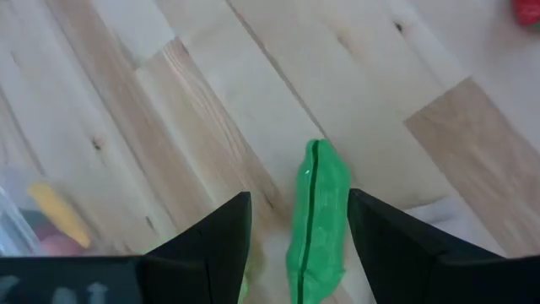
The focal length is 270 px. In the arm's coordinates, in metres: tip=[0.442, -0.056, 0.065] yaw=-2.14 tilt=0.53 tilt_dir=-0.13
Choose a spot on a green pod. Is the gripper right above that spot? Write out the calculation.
Green pod: at (316, 221)
Going straight down, the gripper lands at: (309, 199)
Offset right in the image ≈ 0.003 m
Offset up in the image ≈ -0.012 m
Image right, in the arm's axes = (cos(yaw), sin(yaw)) = (cos(-2.14), sin(-2.14)) = (-0.539, -0.842)
Image up, in the arm's axes = (-sin(yaw), cos(yaw)) = (0.842, -0.539)
Move = offset right × image right + offset up × image up = 0.003 × (-0.539, -0.842) + (-0.012) × (0.842, -0.539) = (-0.012, 0.004) m
New position = tip + move = (0.442, -0.056) + (-0.012, 0.004) = (0.430, -0.052) m
Distance to move = √((-0.012)² + 0.004²) = 0.013 m
Lined up (within 0.02 m)? 0.013 < 0.02, so yes
